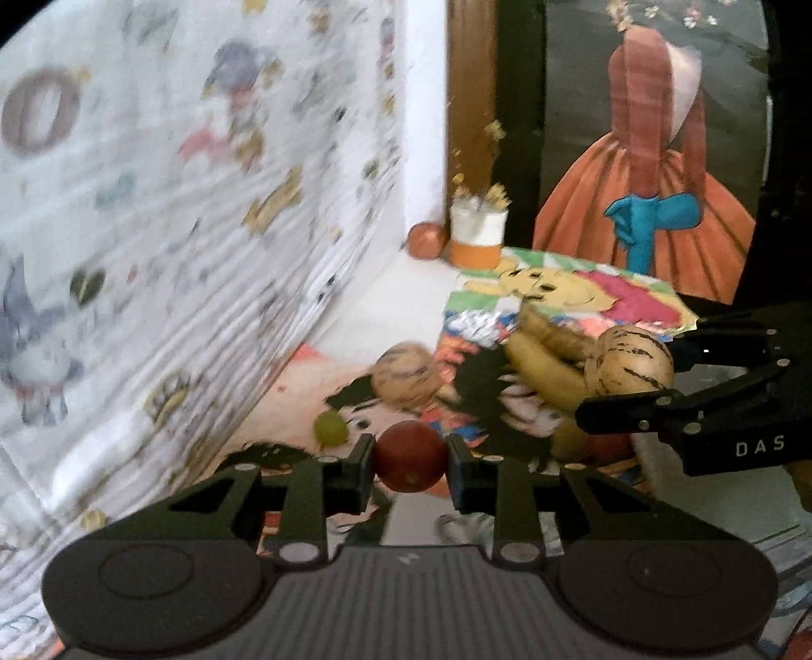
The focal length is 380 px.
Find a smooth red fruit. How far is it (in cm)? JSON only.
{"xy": [410, 455], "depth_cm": 13.0}
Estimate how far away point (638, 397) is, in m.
0.148
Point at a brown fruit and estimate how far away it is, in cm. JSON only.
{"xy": [427, 239], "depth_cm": 57.0}
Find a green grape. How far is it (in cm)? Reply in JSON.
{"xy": [331, 431], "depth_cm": 25.5}
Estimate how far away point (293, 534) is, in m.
0.065
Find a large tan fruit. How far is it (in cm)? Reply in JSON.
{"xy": [627, 360], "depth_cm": 16.8}
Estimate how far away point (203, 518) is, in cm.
6.6
